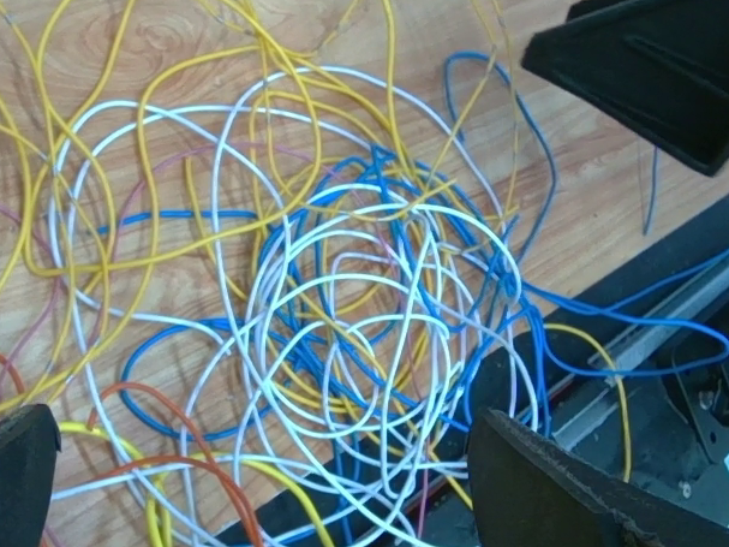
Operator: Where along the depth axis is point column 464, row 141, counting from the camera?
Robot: 0.380 meters
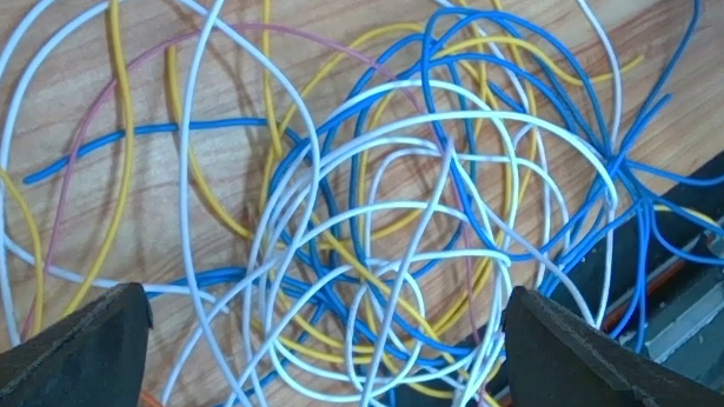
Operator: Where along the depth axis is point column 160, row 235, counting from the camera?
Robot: 0.200 meters
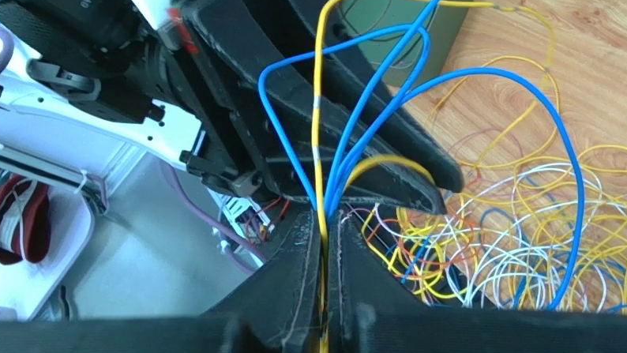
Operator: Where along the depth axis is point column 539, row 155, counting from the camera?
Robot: 0.481 meters
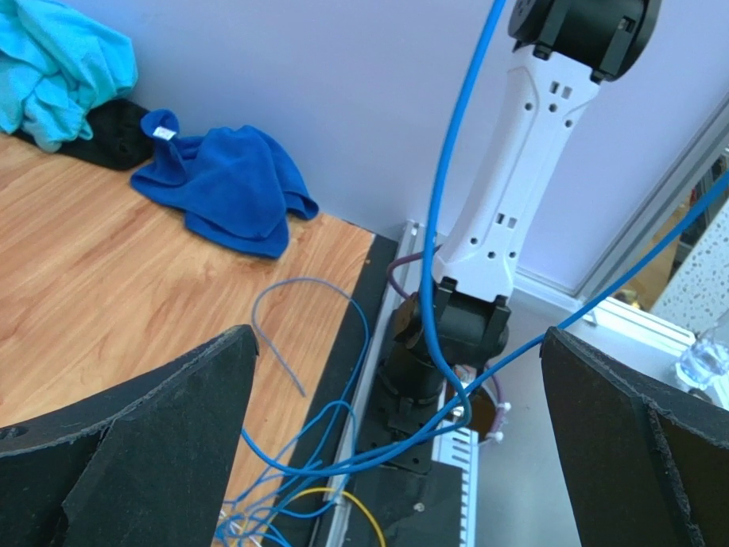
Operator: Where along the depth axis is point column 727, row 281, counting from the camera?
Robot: 2.040 meters
